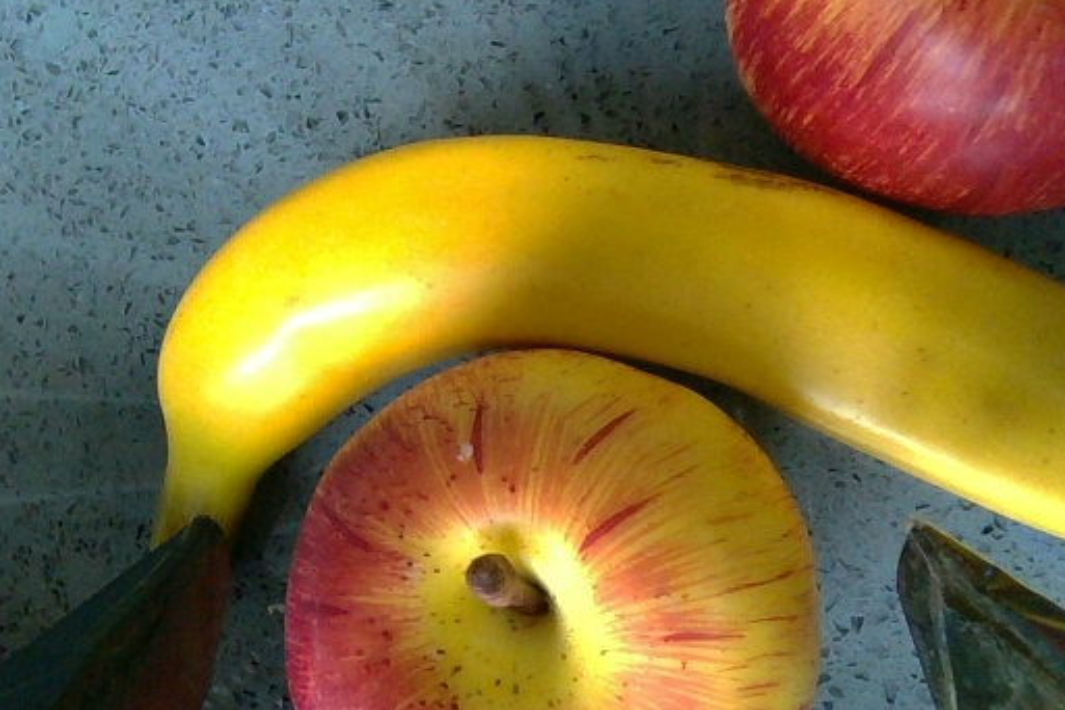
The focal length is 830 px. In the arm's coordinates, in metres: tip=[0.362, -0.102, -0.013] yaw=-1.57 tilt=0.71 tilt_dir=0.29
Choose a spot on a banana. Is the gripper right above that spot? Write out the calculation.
Banana: at (893, 335)
Where the gripper would land: (552, 548)
Offset right in the picture ~ 0.045 m
Offset up in the picture ~ 0.029 m
Picture right, in the arm's axes = (cos(yaw), sin(yaw)) = (cos(-1.57), sin(-1.57)) = (0.001, -1.000)
Picture up, in the arm's axes = (-sin(yaw), cos(yaw)) = (1.000, 0.001)
Move = offset right * picture right + offset up * picture up = 0.045 * (0.001, -1.000) + 0.029 * (1.000, 0.001) = (0.029, -0.045) m
New position = tip + move = (0.362, -0.102) + (0.029, -0.045) = (0.391, -0.147) m
Distance to move = sqrt(0.029**2 + (-0.045)**2) = 0.054 m
Lined up (within 0.02 m)? 0.054 >= 0.02, so no
